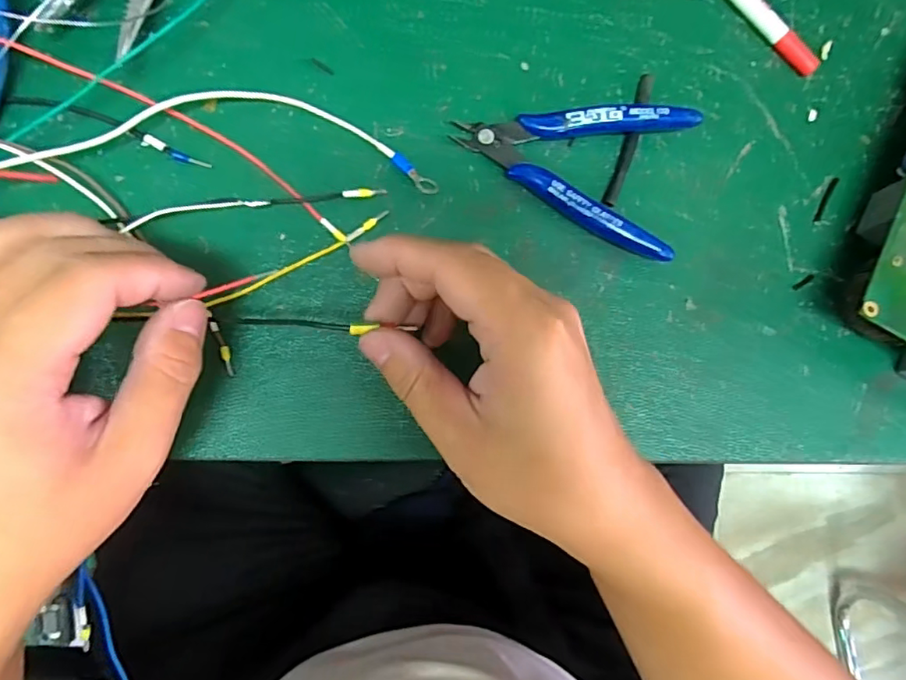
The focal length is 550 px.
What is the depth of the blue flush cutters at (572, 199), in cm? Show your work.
Endpoints: (452, 122), (673, 257)
Real span: about 13.0 cm
Span in the image = sqrt((673 - 452)^2 + (257 - 122)^2) = 259 px
Distance = focal length * real span / span in the image = 550 * 13.0 / 259 = 27.6 cm
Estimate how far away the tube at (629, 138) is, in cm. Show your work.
Endpoints: (650, 74), (608, 207)
Real span: about 7.3 cm
Span in the image = sqrt((650 - 608)^2 + (207 - 74)^2) = 139 px
Distance = focal length * real span / span in the image = 550 * 7.3 / 139 = 28.9 cm
